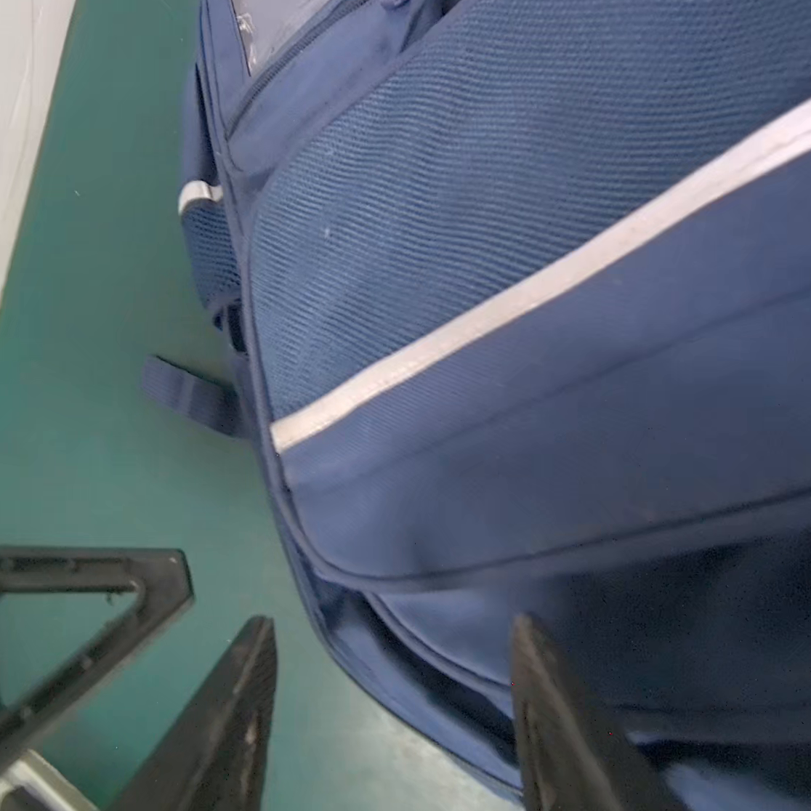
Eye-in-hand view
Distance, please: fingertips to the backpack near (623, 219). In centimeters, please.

10.5

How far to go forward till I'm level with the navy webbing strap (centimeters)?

22.4

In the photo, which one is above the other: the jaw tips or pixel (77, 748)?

the jaw tips

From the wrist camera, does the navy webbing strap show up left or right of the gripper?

left

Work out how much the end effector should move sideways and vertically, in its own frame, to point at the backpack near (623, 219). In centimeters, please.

right 5.9, up 6.7

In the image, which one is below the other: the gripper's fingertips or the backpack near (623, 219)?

the gripper's fingertips

